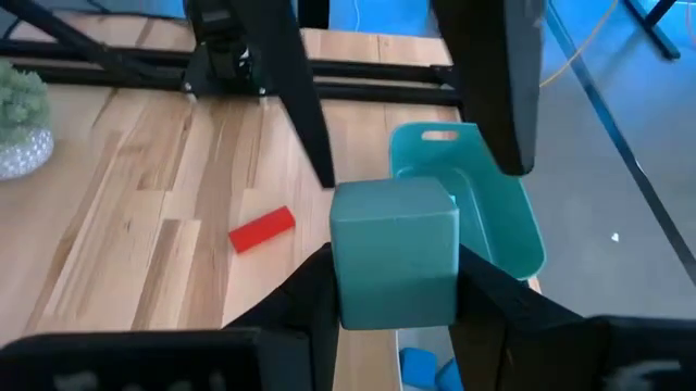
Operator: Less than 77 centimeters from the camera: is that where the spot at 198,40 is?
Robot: Yes
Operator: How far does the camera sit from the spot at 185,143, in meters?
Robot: ~0.477 meters
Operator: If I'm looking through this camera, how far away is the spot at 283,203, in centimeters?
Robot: ~44.4 centimeters
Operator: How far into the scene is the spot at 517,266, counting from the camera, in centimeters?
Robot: ~38.0 centimeters
